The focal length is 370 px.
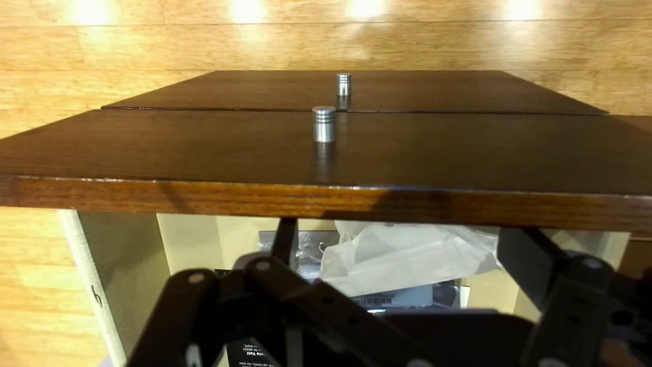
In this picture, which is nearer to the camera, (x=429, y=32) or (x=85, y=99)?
(x=429, y=32)

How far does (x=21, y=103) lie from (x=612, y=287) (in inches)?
68.36

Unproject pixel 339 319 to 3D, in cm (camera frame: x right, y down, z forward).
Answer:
(0.3, 3.1, 8.6)

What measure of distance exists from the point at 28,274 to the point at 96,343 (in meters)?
0.46

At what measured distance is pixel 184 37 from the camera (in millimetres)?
1190

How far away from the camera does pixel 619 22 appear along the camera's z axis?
1.05 meters

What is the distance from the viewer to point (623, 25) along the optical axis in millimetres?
1054

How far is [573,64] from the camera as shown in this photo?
1111 millimetres

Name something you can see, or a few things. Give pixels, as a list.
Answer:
- crumpled white wrapper (407, 255)

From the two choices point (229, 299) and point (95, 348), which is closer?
point (229, 299)

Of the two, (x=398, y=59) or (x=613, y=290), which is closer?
(x=613, y=290)

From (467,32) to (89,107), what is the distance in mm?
1286

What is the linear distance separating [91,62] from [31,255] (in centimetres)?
96.6

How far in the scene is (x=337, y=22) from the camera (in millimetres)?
1128

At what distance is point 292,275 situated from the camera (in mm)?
112

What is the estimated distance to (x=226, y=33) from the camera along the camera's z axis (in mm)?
1174

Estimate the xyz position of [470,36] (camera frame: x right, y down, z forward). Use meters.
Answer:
(0.423, -0.442, 1.108)

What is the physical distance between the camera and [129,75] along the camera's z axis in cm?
125.8
